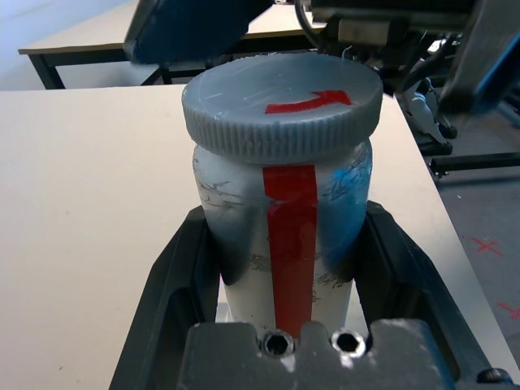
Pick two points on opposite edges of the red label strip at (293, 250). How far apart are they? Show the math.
Real size ≈ 1.4 cm
Endpoints: (271, 253), (315, 249)
Size in the image = √((315 − 271)² + (253 − 249)²) = 44 px
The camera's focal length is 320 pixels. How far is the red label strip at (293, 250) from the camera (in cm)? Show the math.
Depth = focal length × real size / size in the image = 320 × 1.4 / 44 = 10.2 cm
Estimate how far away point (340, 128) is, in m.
0.08
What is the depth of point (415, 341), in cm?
6.7
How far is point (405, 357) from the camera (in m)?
0.06
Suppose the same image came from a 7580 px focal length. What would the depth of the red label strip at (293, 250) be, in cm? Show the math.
Depth = focal length × real size / size in the image = 7580 × 1.4 / 44 = 241.2 cm
